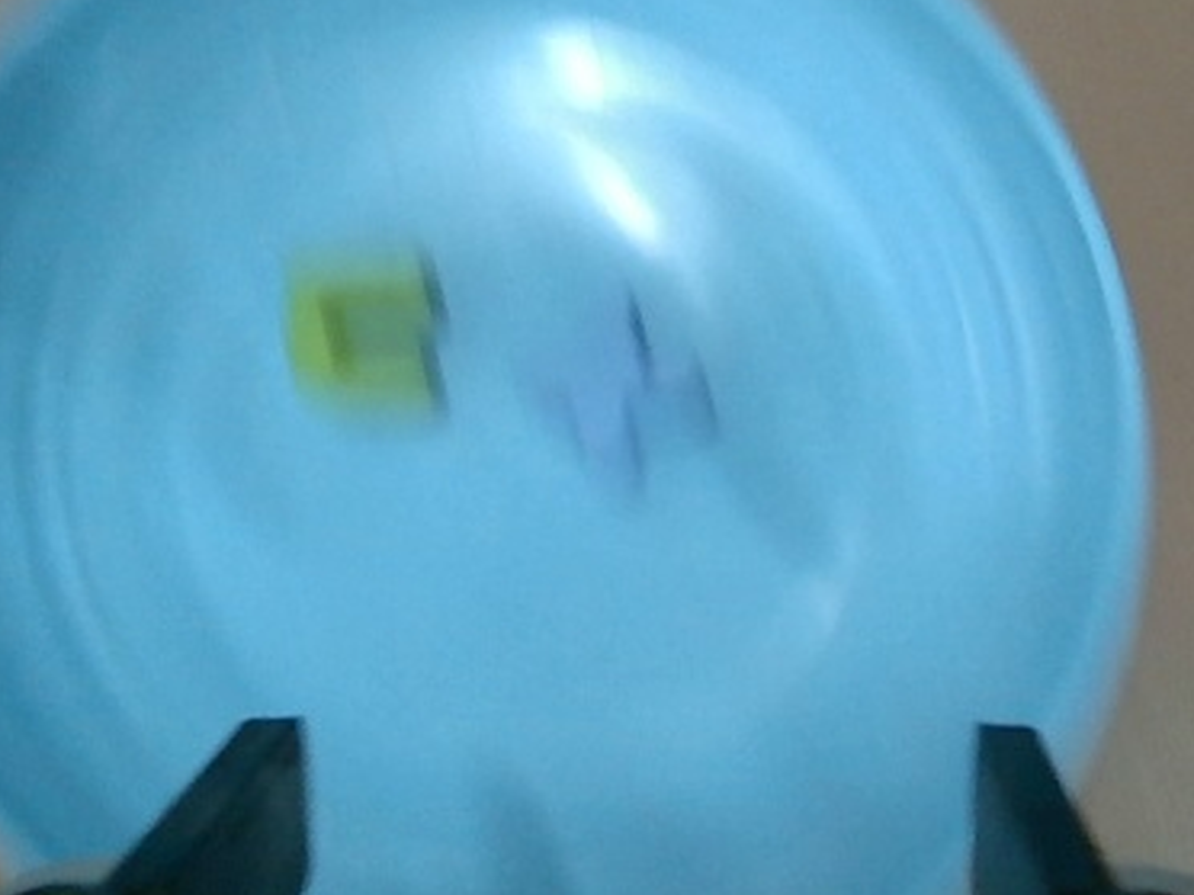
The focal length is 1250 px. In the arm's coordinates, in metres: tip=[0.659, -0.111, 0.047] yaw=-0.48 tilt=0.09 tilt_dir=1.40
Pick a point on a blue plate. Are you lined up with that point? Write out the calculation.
Blue plate: at (502, 421)
Spot straight below the gripper: (662, 705)
Gap right in the picture ≈ -0.025 m
Gap up in the picture ≈ 0.049 m
Picture right, in the arm's axes = (cos(yaw), sin(yaw)) = (cos(-0.48), sin(-0.48)) = (0.887, -0.462)
Picture up, in the arm's axes = (-sin(yaw), cos(yaw)) = (0.462, 0.887)
Move = gap right × picture right + gap up × picture up = -0.025 × (0.887, -0.462) + 0.049 × (0.462, 0.887) = (0.000, 0.055) m
New position = tip + move = (0.659, -0.111) + (0.000, 0.055) = (0.659, -0.056) m
Distance to move = √(0.000² + 0.055²) = 0.055 m
Lined up (within 0.02 m)? 0.055 ≥ 0.02, so no
